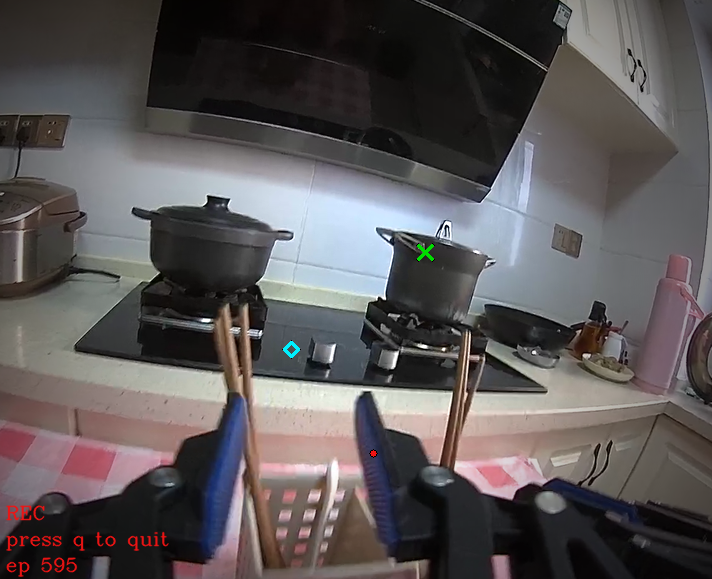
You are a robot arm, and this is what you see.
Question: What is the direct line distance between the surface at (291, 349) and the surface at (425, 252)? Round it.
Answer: 32 cm

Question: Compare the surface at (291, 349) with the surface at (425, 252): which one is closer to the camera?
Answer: The surface at (291, 349)

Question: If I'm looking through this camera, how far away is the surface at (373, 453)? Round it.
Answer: 9 cm

